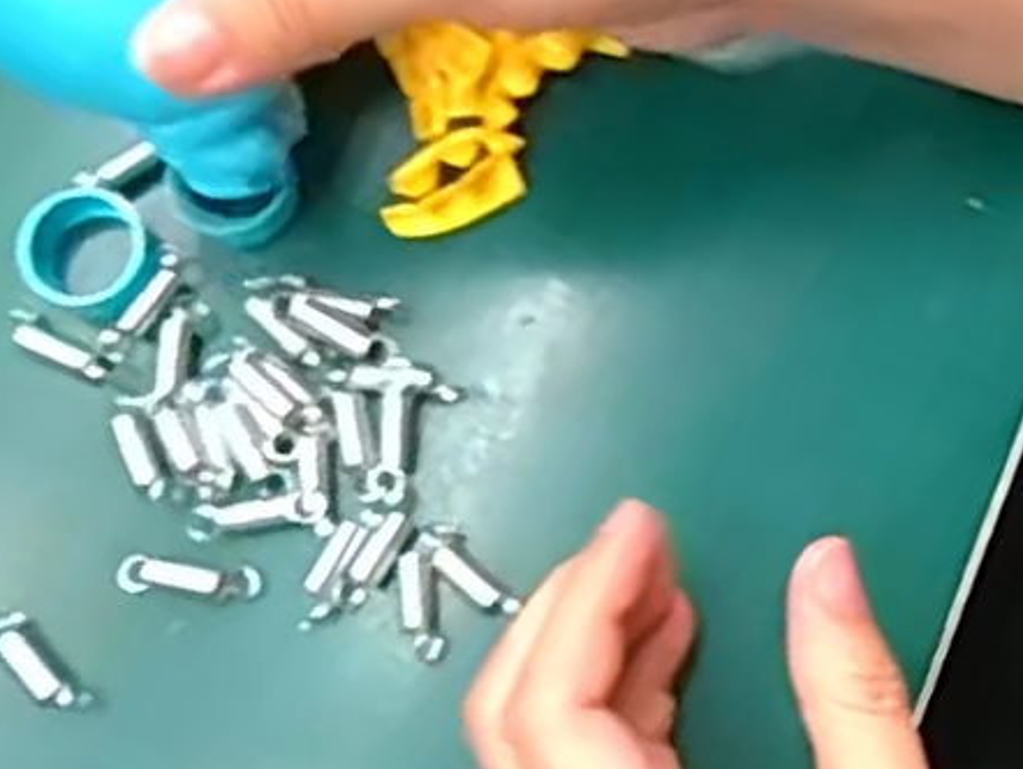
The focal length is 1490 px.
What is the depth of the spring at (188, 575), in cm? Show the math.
Endpoints: (116, 573), (262, 582)
True size ≈ 3.0 cm
Size in the image = √((262 − 116)² + (582 − 573)²) = 146 px
Distance from the camera = focal length × true size / size in the image = 1490 × 3.0 / 146 = 30.6 cm
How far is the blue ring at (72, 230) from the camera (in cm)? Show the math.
Endpoints: (13, 252), (155, 252)
True size ≈ 3.1 cm
Size in the image = 155 − 13 = 142 px
Distance from the camera = focal length × true size / size in the image = 1490 × 3.1 / 142 = 32.5 cm
